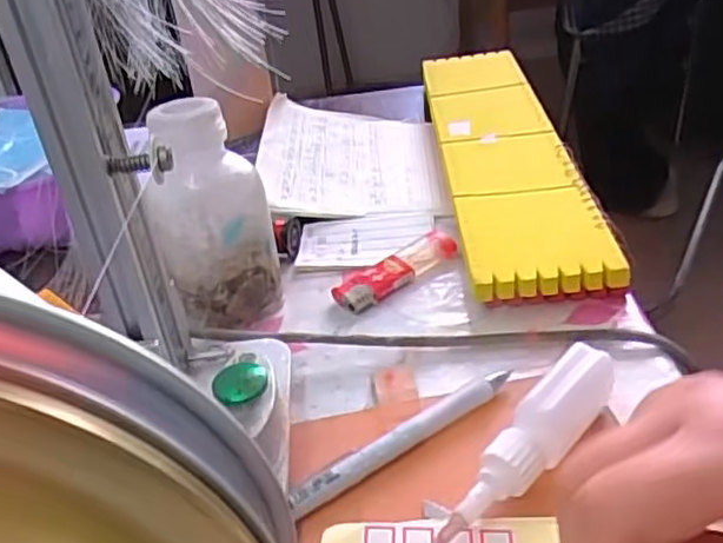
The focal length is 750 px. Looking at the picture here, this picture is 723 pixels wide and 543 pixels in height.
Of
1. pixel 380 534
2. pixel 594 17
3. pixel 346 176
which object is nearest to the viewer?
pixel 380 534

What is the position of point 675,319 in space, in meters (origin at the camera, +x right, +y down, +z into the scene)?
(0.607, 0.093, 1.479)

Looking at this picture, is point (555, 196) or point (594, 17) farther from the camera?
point (594, 17)

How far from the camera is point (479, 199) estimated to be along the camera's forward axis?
0.467 metres

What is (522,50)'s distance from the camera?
6.376 ft

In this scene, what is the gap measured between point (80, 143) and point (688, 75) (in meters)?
1.104

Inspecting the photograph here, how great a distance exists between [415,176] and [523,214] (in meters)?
0.112

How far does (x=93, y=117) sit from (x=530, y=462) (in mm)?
216

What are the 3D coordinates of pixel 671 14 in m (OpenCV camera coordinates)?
(0.450, -0.373, 1.096)

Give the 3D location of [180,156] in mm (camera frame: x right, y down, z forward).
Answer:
(-93, -59, 380)

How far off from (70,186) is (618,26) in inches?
40.43

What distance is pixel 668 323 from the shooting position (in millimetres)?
1465

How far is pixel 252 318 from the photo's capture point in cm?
43.1

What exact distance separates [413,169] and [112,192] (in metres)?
0.296

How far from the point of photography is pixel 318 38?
6.255ft

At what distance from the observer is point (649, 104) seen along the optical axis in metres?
1.284

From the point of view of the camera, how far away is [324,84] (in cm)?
199.7

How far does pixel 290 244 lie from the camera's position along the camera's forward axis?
0.473 m

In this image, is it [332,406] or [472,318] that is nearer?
[332,406]

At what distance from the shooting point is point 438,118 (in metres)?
0.570

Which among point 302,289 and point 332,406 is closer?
point 332,406

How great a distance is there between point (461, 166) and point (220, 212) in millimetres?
185

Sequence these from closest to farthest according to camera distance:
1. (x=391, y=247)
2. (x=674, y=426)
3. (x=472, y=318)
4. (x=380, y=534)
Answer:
(x=674, y=426)
(x=380, y=534)
(x=472, y=318)
(x=391, y=247)
